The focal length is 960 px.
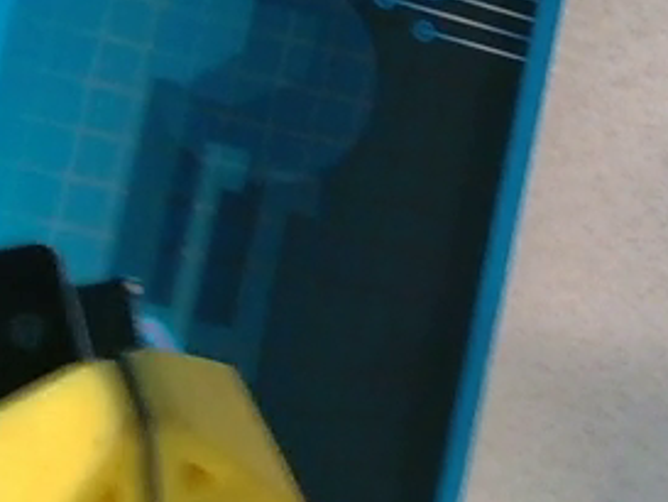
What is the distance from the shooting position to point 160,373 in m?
0.151

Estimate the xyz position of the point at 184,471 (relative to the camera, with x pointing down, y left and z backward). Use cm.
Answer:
(3.3, 2.2, -14.9)

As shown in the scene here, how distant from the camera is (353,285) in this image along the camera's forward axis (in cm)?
80.7

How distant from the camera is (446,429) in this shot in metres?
0.822

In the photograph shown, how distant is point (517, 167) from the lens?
31.73 inches

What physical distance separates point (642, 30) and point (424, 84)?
248 mm

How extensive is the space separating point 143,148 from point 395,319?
246 mm

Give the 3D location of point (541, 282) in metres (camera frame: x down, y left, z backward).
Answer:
(0.023, -0.150, -0.678)

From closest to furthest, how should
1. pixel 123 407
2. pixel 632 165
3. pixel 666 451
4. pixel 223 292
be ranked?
pixel 123 407
pixel 666 451
pixel 632 165
pixel 223 292

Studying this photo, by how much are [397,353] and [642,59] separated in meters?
0.338

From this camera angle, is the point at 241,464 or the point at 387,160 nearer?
the point at 241,464

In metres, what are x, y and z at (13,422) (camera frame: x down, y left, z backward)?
(0.026, 0.048, -0.156)

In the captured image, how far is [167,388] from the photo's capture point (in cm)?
15.0

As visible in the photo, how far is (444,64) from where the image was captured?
818mm

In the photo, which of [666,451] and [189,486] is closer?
[189,486]

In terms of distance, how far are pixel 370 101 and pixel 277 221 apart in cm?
12.7

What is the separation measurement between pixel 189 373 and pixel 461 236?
2.223 feet

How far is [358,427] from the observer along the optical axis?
31.84 inches

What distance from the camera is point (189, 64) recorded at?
30.70 inches

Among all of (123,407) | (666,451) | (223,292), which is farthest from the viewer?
(223,292)

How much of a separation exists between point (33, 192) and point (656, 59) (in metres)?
0.471

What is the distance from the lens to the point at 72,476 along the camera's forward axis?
0.472 ft

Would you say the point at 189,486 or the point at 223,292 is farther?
the point at 223,292
